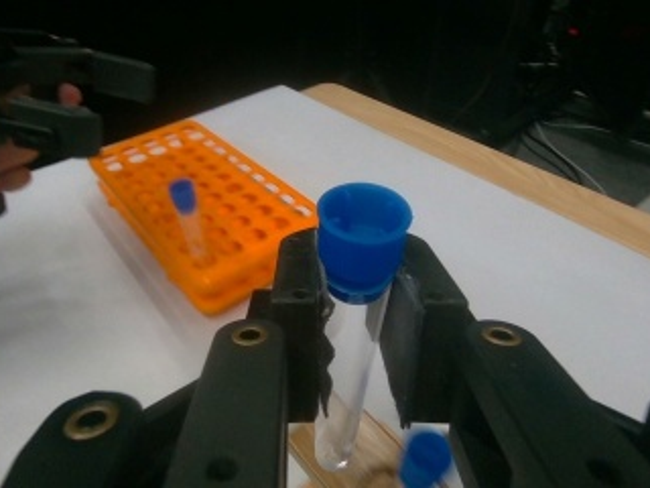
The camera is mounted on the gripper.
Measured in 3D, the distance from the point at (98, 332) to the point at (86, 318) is 21 mm.
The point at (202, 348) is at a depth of 320 mm.
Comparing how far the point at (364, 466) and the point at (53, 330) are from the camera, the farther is the point at (53, 330).
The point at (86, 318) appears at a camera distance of 341 mm.
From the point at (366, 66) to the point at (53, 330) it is 1519 mm.
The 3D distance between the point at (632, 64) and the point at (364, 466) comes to 1807 mm.
